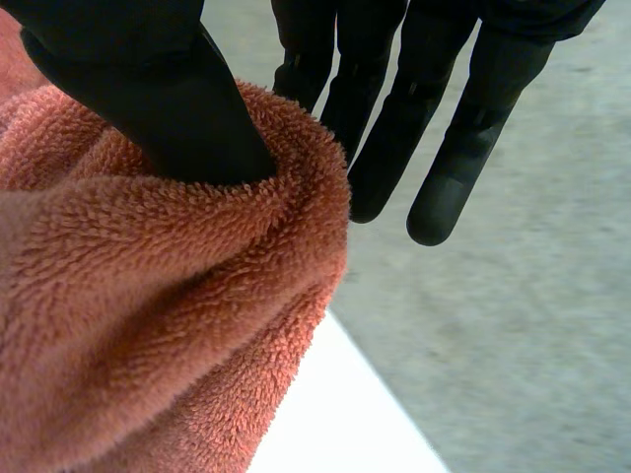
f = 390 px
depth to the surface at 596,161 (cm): 59.3
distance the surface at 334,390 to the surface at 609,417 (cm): 43.9
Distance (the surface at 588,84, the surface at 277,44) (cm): 53.8
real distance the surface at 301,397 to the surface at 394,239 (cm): 33.4
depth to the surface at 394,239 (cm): 69.8
